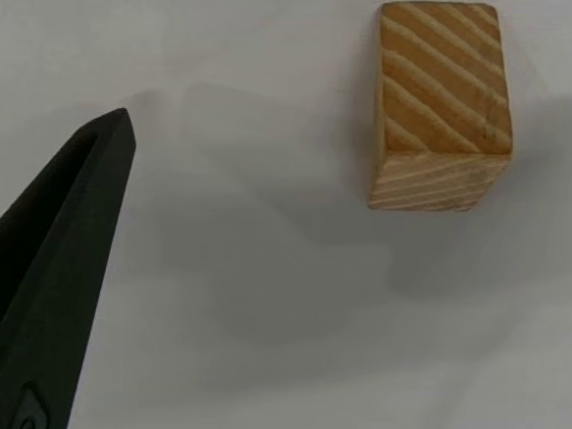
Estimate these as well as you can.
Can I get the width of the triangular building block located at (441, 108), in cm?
~2.6 cm
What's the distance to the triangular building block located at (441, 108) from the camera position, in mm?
~121 mm
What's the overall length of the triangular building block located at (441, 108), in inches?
~1.8 in
